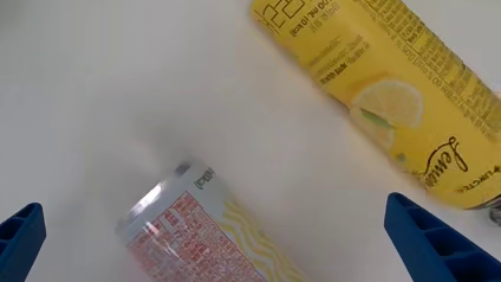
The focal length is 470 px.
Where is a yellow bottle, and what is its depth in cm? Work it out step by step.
Position in the image: (390, 70)
Edge pixels: (353, 119), (435, 35)
Apparent size = sqrt((435 - 353)^2 + (119 - 35)^2) = 117 px
True size ≈ 6.2 cm
Depth = focal length * true size / apparent size = 470 * 6.2 / 117 = 24.9 cm
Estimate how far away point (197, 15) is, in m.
0.28
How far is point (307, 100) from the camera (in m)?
0.28
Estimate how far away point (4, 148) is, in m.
0.23
